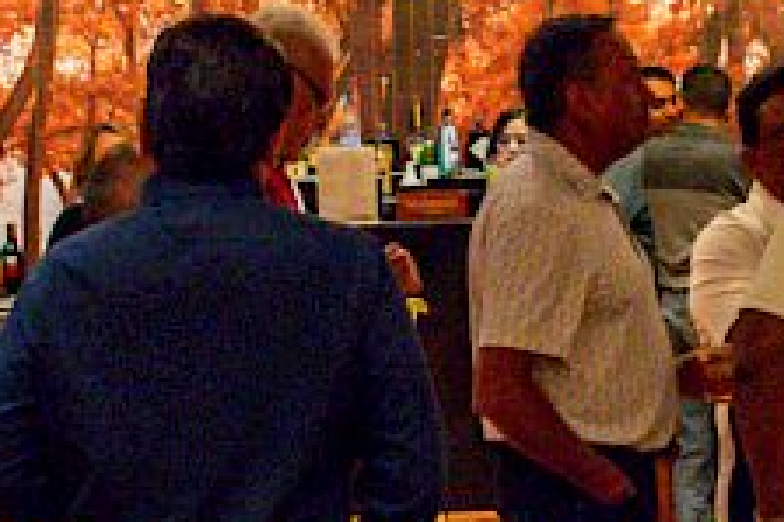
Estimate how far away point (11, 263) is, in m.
11.852
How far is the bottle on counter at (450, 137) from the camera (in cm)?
1329.7
